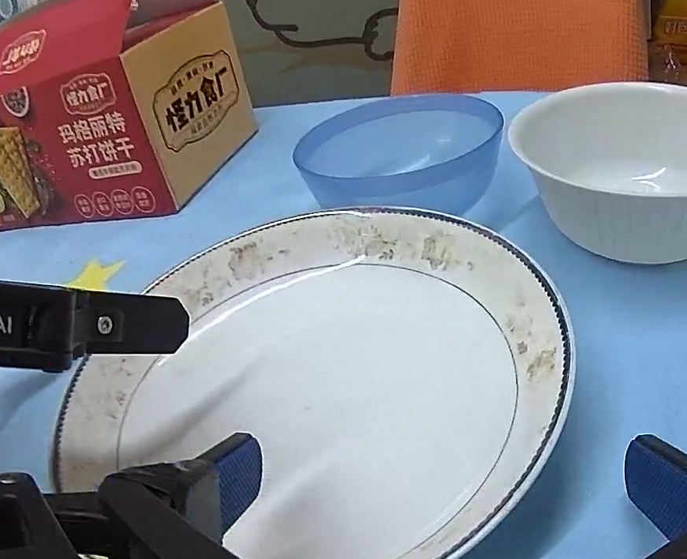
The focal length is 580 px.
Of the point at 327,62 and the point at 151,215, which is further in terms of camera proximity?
the point at 327,62

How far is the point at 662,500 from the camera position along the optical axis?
100mm

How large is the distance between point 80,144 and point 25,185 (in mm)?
81

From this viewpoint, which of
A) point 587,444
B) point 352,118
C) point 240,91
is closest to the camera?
point 587,444

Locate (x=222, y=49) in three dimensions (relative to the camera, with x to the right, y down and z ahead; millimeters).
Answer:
(-91, -162, 393)

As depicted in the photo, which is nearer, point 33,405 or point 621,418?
point 621,418

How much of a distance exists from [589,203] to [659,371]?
2.50 inches

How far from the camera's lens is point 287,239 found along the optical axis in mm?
248

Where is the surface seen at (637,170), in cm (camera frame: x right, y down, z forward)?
(13.9, -5.4, 25.3)

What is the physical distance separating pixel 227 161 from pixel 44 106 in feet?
0.45

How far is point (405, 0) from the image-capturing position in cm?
79.0

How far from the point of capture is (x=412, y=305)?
21.7 centimetres

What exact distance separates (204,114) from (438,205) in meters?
0.21

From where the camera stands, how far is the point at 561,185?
0.19 meters

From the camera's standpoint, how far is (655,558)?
0.195ft

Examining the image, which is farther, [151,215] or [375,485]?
[151,215]

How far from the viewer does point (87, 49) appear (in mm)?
311

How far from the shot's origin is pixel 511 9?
710 mm

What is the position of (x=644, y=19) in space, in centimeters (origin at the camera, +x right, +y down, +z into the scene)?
(37.3, -34.1, 63.2)

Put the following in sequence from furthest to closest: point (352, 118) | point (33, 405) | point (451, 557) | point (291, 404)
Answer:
point (352, 118) > point (33, 405) > point (291, 404) > point (451, 557)

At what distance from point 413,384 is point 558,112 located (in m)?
0.15

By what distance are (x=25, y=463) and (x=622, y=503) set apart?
223 millimetres

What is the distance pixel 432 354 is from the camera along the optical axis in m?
0.20
